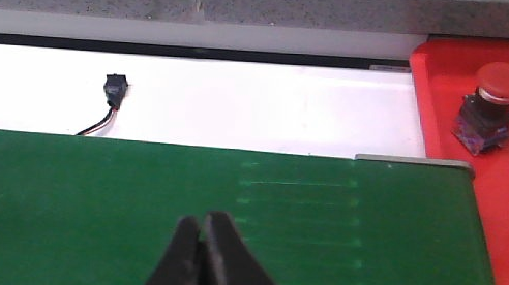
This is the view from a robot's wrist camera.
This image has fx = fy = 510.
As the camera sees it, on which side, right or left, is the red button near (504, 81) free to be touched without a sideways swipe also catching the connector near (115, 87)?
right
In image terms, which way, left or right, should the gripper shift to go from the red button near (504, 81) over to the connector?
left
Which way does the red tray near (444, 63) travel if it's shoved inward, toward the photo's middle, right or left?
left
